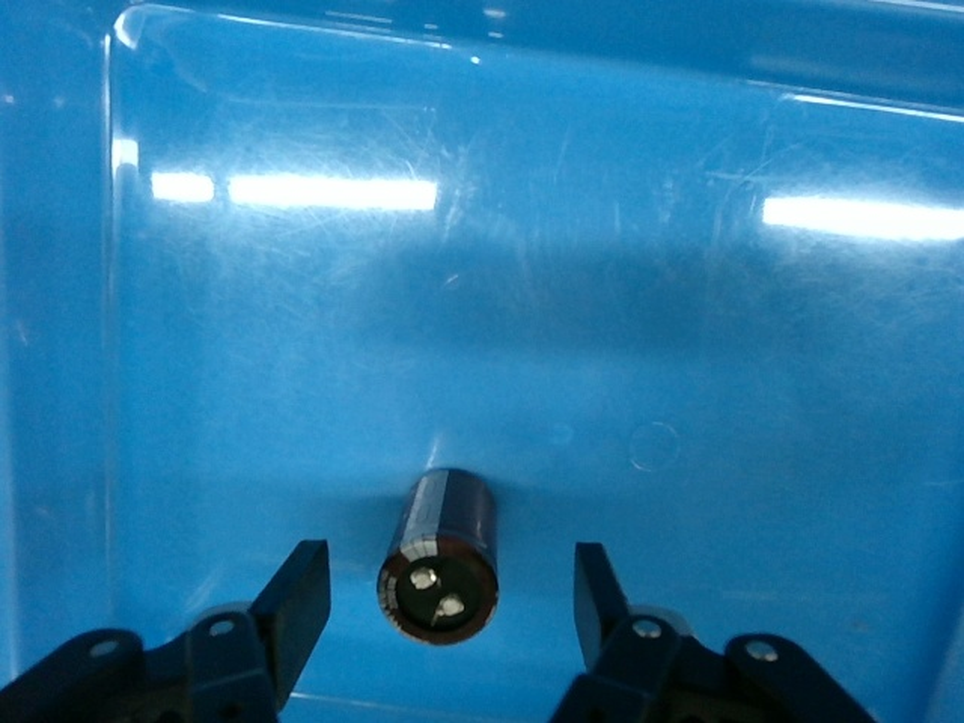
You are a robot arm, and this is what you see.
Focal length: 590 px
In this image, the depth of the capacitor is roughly 13.9 cm.
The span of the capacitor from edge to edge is 2.7 cm.
